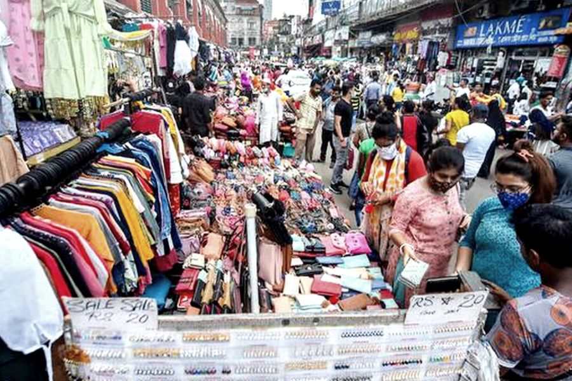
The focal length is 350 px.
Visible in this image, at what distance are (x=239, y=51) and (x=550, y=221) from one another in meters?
73.7

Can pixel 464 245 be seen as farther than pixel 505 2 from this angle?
No

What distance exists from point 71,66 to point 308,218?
2818 mm

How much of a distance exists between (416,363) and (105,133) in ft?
8.65

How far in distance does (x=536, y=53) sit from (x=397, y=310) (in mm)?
14232

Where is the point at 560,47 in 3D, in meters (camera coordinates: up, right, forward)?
(4.12, 7.94, 10.02)

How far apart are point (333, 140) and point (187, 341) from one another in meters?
6.56

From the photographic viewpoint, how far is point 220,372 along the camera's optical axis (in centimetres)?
121

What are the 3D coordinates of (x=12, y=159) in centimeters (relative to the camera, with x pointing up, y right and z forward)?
(21, -185, 235)

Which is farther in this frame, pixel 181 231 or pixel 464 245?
pixel 181 231

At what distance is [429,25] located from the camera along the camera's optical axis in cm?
1861

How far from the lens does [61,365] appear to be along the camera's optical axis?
1338mm

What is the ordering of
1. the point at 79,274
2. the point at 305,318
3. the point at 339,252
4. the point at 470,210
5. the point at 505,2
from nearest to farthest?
the point at 305,318 → the point at 79,274 → the point at 339,252 → the point at 470,210 → the point at 505,2

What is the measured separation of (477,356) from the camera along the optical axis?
4.19 ft

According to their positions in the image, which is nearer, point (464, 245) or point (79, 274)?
point (79, 274)

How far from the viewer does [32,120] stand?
335 cm

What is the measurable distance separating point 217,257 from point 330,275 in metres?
0.95

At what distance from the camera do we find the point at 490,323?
167 centimetres

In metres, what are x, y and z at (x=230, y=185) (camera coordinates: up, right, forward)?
(0.08, -0.87, 5.43)

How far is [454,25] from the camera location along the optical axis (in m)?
16.3

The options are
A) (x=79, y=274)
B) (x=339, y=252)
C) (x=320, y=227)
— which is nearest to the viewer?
(x=79, y=274)

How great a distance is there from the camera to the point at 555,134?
3.50 meters

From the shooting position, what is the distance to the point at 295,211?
14.6 feet
